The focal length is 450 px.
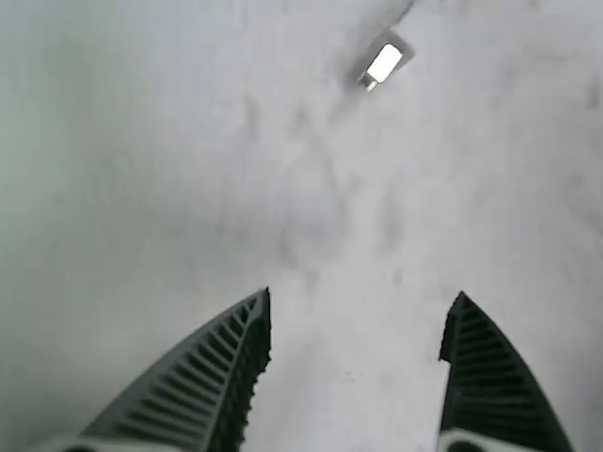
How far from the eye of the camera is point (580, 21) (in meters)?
0.151

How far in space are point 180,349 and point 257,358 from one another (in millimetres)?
21

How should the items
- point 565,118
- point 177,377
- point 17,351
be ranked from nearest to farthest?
point 177,377, point 565,118, point 17,351

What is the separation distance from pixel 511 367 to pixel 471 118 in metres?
0.089

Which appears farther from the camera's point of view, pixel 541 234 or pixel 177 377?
pixel 541 234

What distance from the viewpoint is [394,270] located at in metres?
0.161

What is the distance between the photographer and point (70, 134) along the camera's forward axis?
170mm

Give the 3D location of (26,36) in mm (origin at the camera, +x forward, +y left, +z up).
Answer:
(170, 106, 73)

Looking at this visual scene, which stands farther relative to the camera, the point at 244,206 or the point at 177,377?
the point at 244,206

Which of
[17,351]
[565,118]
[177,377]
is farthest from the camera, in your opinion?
[17,351]

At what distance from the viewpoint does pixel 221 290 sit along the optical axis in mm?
167

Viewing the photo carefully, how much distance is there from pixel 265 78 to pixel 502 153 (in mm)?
86

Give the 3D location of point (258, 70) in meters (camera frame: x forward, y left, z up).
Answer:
(0.163, 0.016, 0.056)

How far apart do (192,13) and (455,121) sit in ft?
0.335

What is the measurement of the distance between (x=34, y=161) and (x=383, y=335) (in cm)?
14.7

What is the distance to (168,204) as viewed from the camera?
16.8 cm

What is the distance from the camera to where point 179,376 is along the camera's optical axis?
93mm

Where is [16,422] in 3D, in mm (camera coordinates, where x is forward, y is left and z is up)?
(176, 112, -77)

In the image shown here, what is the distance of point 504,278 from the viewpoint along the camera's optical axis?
0.157 metres

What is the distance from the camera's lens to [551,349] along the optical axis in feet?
0.515

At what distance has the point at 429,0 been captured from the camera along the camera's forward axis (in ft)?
0.510

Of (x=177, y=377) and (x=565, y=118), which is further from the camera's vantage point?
(x=565, y=118)
